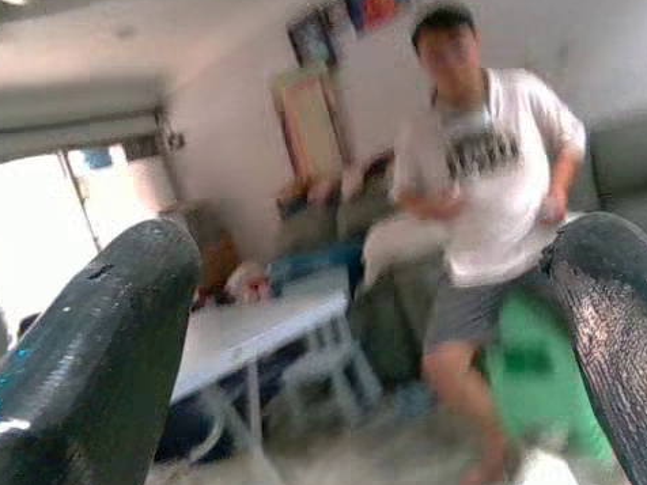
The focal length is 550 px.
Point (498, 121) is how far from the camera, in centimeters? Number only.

123.9

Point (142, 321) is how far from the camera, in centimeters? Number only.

7.6

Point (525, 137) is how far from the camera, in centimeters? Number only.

126.3

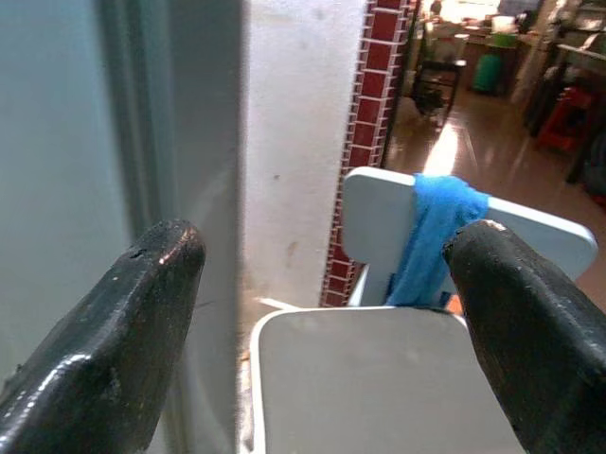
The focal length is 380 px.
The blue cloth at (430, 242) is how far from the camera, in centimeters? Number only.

56.6

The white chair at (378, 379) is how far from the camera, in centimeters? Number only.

50.3

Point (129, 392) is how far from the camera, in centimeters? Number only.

6.3

